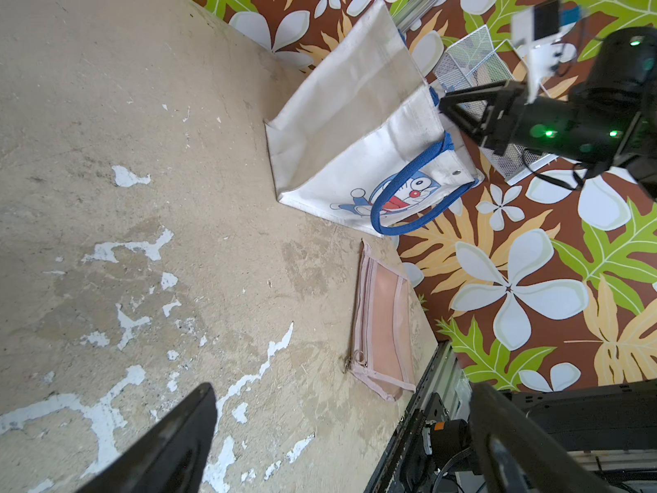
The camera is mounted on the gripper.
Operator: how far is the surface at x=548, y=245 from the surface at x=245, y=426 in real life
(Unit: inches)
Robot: Straight line: 25.3 inches.
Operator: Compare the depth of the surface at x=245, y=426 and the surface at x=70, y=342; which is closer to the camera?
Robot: The nearer one is the surface at x=70, y=342.
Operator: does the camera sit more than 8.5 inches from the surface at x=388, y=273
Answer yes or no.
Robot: yes
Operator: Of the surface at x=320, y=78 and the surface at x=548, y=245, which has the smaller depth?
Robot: I'd say the surface at x=320, y=78.
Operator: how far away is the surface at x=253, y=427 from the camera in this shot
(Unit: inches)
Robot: Somewhere near 10.1 inches.
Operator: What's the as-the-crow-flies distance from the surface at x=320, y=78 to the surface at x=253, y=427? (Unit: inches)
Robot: roughly 16.2 inches
